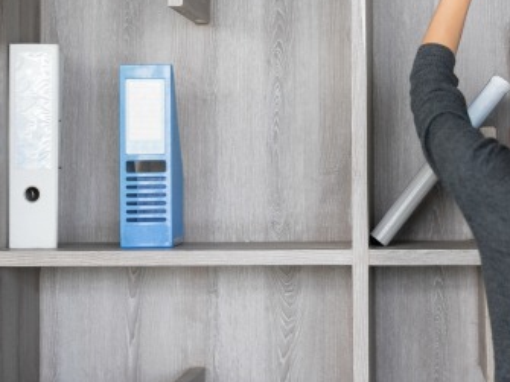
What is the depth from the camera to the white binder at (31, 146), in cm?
208.6
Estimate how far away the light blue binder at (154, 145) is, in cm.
207.2
